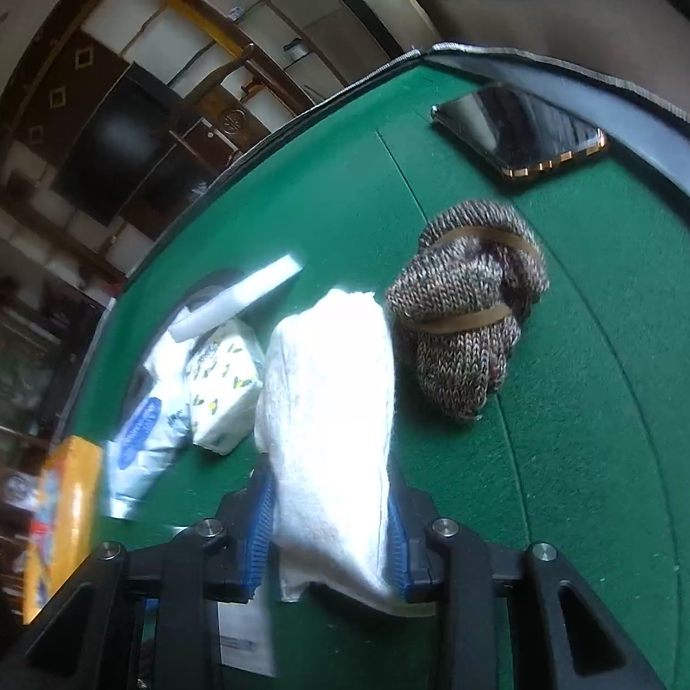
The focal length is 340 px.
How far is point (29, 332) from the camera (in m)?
2.517
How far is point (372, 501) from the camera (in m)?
0.091
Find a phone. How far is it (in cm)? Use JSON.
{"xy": [519, 131], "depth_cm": 16.7}
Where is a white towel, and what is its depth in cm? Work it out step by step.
Location: (324, 418)
Opposite edges: (272, 467), (388, 450)
Apparent size = sqrt((388 - 272)^2 + (467 - 450)^2) = 117 px
Actual size ≈ 3.5 cm
Depth = focal length * actual size / apparent size = 340 * 3.5 / 117 = 10.2 cm
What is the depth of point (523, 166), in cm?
15.4
